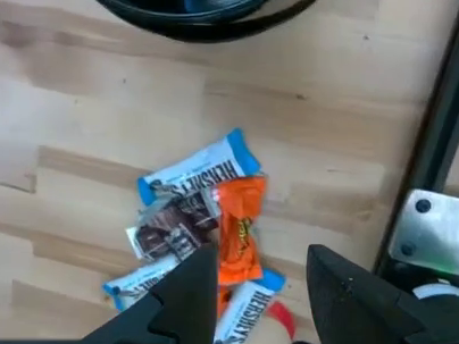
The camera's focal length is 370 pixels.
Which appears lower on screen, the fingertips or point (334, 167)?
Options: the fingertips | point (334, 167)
the fingertips
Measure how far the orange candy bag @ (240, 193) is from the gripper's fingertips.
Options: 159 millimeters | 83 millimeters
159 millimeters
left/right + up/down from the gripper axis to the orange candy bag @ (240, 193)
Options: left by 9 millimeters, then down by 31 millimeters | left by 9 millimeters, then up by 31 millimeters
left by 9 millimeters, then down by 31 millimeters
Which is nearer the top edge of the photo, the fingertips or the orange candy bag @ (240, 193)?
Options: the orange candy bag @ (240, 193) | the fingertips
the orange candy bag @ (240, 193)
